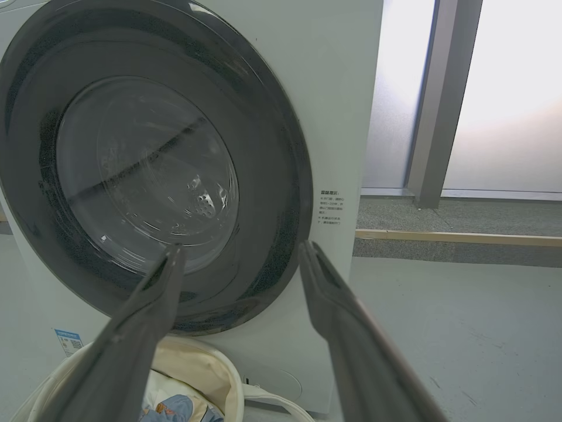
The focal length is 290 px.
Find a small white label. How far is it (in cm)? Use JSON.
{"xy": [329, 200], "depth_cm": 37.0}
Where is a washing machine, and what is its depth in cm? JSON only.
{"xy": [171, 112], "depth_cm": 38.7}
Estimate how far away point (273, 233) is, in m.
0.367
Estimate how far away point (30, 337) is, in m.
0.776
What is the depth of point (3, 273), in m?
1.091
